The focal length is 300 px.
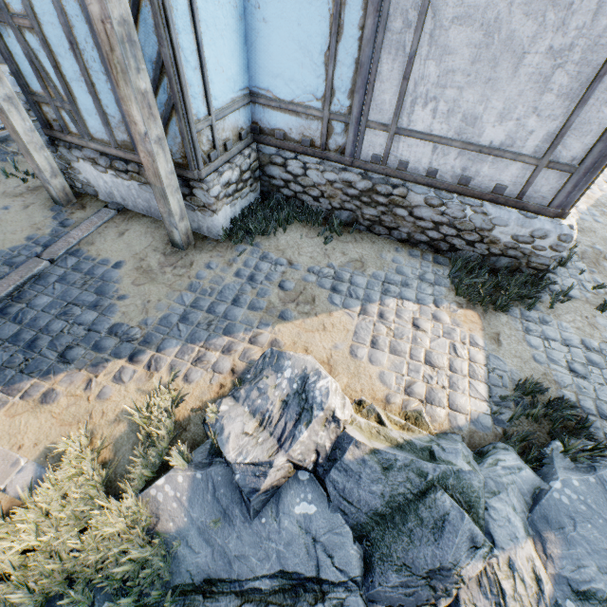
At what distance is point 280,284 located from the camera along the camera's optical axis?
15.0ft

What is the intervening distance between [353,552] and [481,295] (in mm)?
3633

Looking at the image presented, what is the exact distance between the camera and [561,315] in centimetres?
448

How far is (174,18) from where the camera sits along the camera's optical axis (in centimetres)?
320

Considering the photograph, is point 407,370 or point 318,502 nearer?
point 318,502

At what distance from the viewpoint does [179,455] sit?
2.66 m

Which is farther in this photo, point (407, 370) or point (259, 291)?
point (259, 291)

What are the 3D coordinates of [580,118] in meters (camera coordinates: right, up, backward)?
(3.20, 2.14, -3.51)

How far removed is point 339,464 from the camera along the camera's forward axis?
8.34ft

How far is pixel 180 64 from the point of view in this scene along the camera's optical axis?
3.42 metres

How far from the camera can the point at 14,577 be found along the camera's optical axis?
2285 millimetres

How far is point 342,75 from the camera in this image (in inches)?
163

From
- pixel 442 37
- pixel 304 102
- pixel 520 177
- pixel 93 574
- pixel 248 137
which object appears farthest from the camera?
pixel 248 137

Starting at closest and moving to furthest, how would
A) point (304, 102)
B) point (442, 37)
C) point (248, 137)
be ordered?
1. point (442, 37)
2. point (304, 102)
3. point (248, 137)

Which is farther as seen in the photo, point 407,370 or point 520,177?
point 520,177

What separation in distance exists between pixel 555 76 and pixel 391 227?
2558 mm

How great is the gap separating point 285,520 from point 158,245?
14.2 ft

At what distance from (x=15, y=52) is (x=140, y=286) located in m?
3.59

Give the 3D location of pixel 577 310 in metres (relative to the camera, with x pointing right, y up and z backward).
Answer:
(4.11, -0.11, -4.55)

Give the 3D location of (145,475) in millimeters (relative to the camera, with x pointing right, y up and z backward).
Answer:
(-1476, -1609, -2836)

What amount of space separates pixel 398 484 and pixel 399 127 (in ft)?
14.4

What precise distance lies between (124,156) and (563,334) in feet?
22.8

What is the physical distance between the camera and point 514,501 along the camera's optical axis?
8.74 ft
